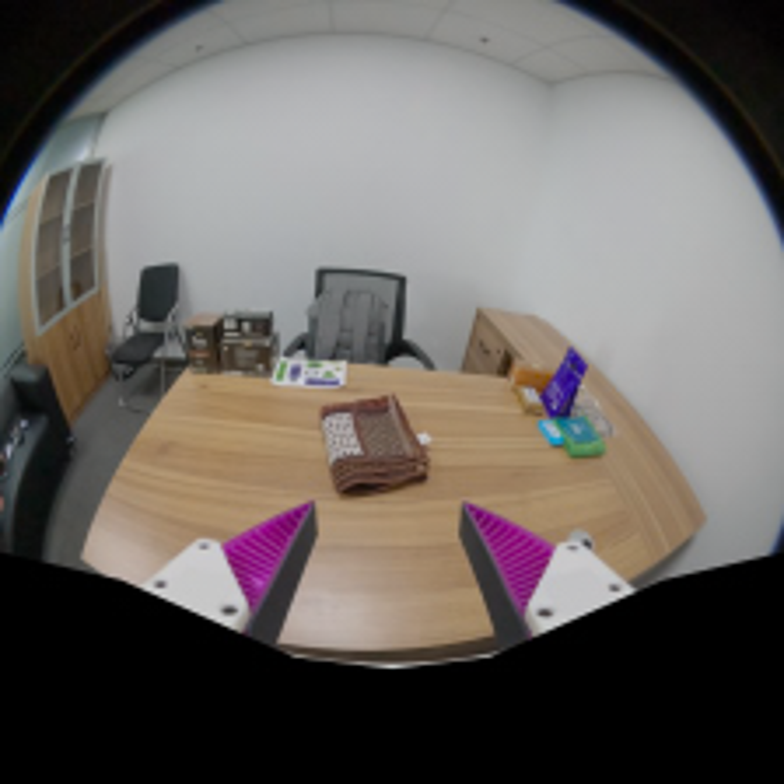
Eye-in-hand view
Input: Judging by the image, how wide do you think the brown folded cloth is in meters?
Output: 0.173
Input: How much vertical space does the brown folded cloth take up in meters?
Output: 0.053
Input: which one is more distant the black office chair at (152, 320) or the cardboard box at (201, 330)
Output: black office chair
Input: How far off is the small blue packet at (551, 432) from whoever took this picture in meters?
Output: 0.711
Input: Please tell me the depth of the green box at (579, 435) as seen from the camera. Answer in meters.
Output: 0.702
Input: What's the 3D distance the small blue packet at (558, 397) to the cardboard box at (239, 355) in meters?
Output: 0.867
